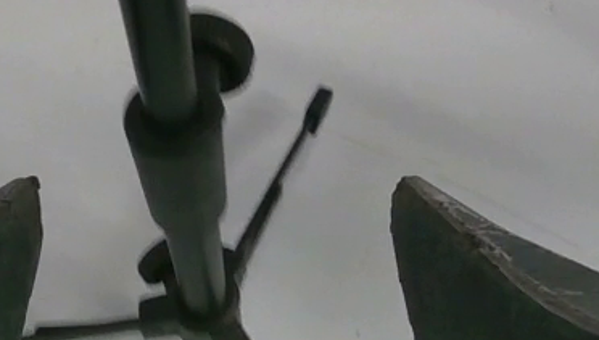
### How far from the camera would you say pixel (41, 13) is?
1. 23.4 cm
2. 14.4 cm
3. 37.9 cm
3. 37.9 cm

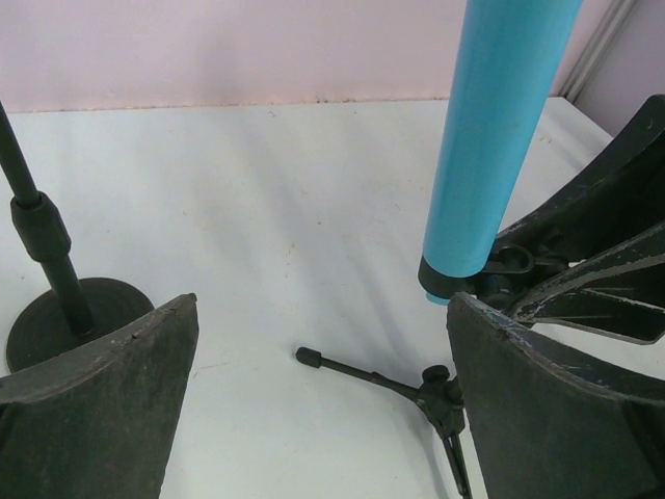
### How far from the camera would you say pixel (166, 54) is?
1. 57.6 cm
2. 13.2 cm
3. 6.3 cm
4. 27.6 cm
1. 57.6 cm

